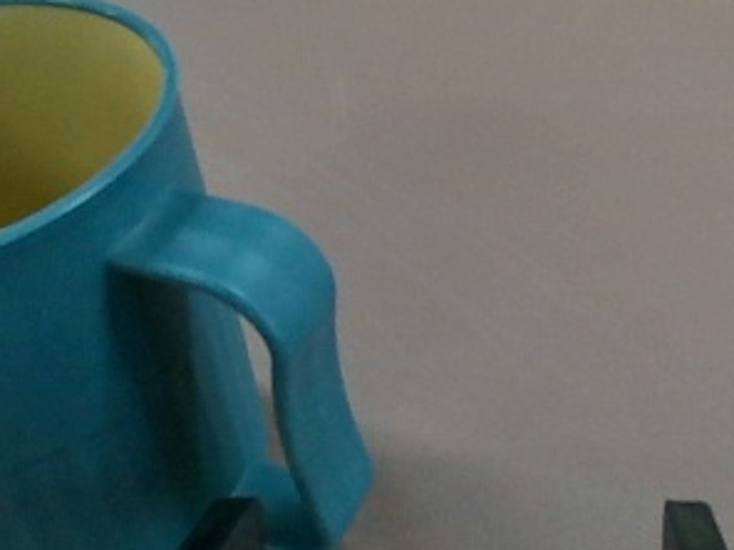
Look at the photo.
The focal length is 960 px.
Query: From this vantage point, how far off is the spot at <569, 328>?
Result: approx. 24.0 cm
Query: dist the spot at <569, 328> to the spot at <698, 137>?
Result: approx. 9.4 cm
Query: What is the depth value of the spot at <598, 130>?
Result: approx. 30.3 cm
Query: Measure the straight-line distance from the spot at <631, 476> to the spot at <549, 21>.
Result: approx. 20.8 cm
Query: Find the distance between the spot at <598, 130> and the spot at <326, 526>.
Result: approx. 17.5 cm
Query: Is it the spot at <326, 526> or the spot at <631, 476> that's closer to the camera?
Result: the spot at <326, 526>
